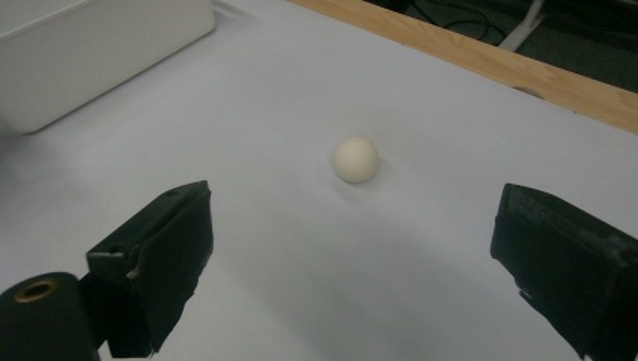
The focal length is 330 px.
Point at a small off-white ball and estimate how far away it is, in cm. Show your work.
Position in the image: (355, 155)
Edges: (333, 160), (378, 160)
Size in the image = 378 - 333 = 45 px
Real size ≈ 3.7 cm
Distance from the camera = focal length × real size / size in the image = 330 × 3.7 / 45 = 27.1 cm
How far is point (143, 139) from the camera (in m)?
0.331
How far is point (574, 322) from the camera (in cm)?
6.7
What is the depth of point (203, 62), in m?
0.401
